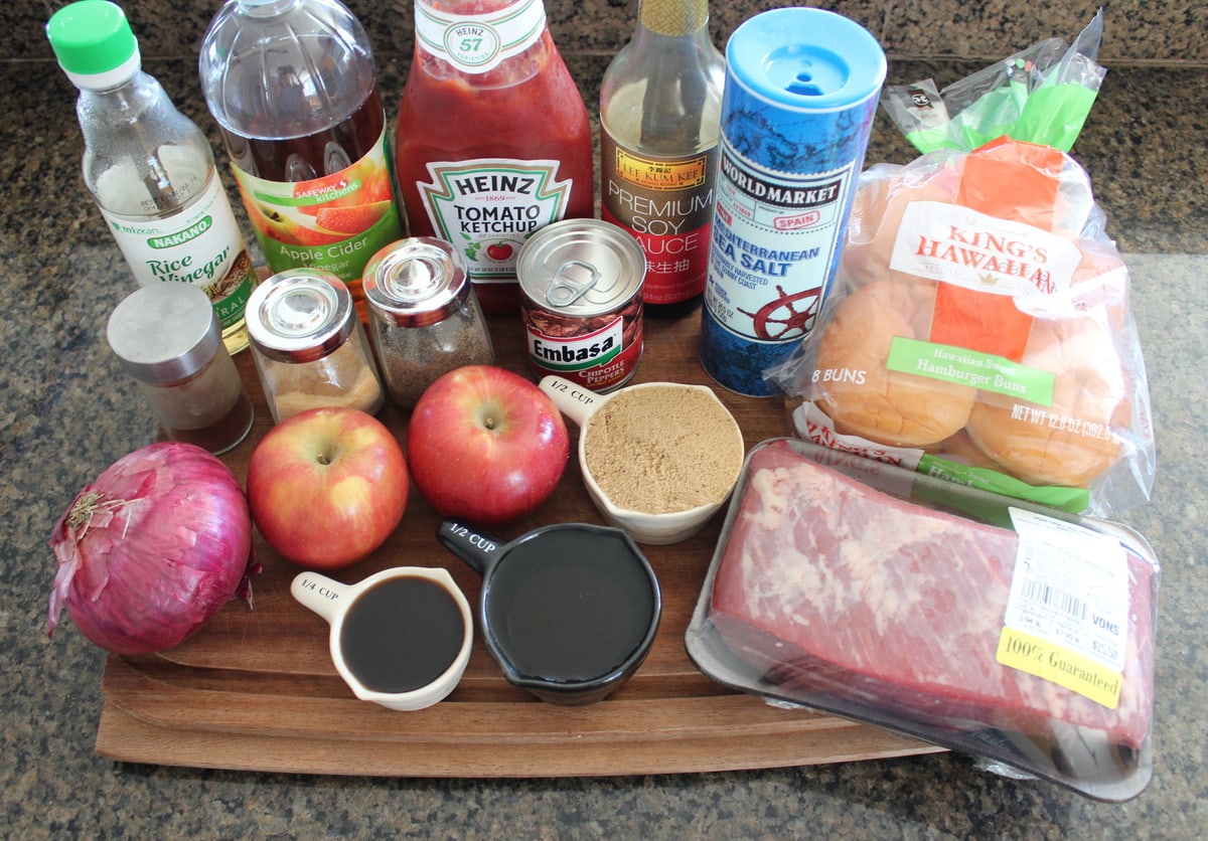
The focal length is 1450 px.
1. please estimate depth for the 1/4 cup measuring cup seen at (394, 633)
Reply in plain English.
65 centimeters from the camera.
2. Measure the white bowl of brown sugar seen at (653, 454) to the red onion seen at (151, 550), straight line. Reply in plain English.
Around 24 centimeters.
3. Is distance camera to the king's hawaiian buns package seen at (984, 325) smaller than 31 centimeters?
no
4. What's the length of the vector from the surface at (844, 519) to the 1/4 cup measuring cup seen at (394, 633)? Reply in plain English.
Somewhere around 21 centimeters.
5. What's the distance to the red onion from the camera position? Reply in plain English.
It's roughly 63 centimeters from the lens.
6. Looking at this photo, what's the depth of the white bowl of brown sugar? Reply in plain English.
About 70 centimeters.
